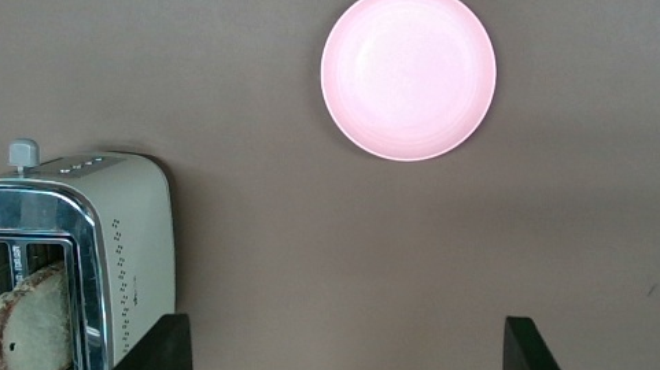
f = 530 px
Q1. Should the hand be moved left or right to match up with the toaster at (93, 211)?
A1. Left.

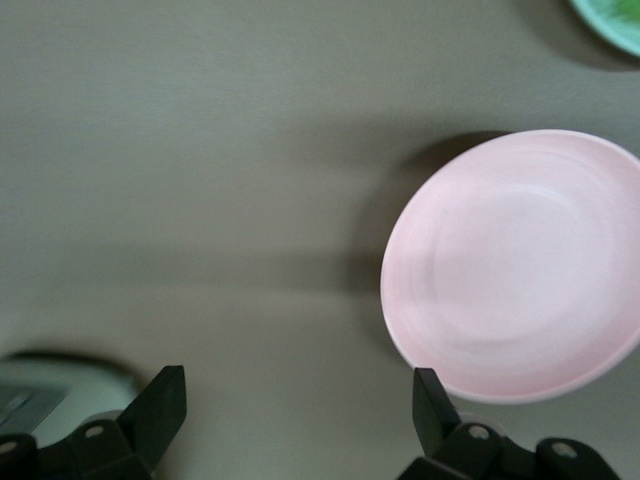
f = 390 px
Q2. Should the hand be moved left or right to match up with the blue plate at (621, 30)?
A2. Right.

